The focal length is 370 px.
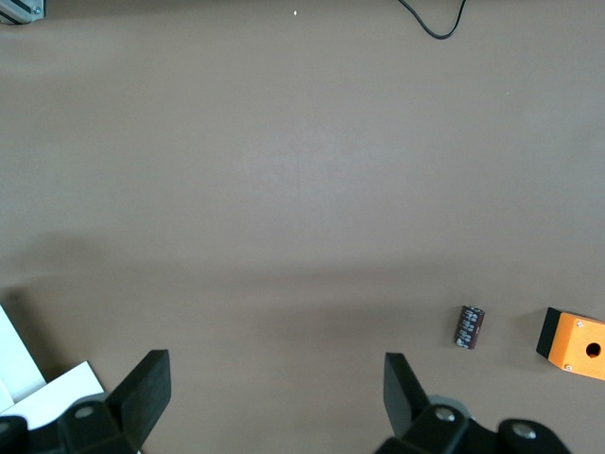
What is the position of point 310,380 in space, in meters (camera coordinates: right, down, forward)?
(0.009, 0.252, 0.605)

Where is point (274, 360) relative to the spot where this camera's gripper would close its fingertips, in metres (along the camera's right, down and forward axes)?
(-0.039, 0.160, 0.442)

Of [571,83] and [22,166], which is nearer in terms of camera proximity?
[571,83]

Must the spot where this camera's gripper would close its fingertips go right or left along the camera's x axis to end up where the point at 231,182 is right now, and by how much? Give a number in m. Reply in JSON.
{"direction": "left", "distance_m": 0.108}

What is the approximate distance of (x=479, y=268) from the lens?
0.580m

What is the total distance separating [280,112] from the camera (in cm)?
58.0

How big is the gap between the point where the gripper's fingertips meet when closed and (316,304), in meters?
0.438

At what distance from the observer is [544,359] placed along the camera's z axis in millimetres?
585

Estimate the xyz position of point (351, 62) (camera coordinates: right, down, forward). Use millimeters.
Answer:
(72, -259, 570)

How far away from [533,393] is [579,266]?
219mm

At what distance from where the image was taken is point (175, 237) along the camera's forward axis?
60.1 cm

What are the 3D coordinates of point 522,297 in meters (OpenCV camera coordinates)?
(0.347, 0.110, 0.579)

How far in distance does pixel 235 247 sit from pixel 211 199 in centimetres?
8.8

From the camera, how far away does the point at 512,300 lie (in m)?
0.580

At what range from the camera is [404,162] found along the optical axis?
575mm

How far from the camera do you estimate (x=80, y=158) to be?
1.968ft

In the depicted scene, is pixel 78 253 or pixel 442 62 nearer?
pixel 442 62

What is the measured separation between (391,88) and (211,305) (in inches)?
17.87

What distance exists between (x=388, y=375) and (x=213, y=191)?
0.500m

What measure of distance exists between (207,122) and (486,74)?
1.453 ft

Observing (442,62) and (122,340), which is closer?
(442,62)

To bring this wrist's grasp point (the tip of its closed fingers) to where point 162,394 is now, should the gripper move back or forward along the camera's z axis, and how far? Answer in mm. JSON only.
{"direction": "back", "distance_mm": 21}

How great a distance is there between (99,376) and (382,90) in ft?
2.198

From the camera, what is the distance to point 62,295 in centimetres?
61.7

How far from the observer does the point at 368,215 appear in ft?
1.913
